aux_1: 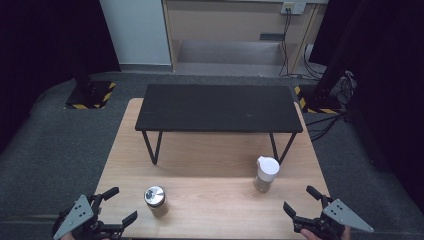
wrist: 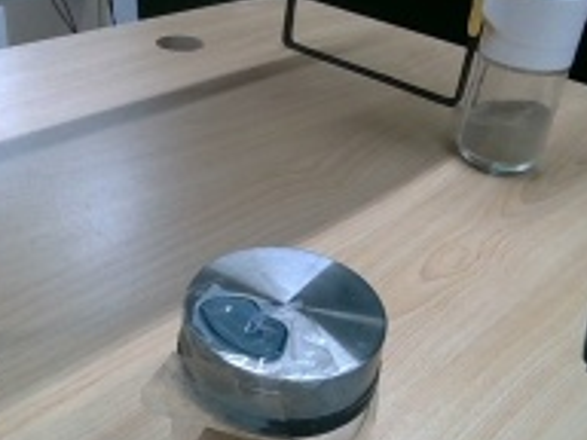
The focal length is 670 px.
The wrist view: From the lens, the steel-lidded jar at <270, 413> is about 0.20m away.
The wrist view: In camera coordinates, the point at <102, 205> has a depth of 0.46m.
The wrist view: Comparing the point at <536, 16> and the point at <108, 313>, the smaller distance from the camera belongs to the point at <108, 313>.
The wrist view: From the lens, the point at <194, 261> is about 0.42m away.
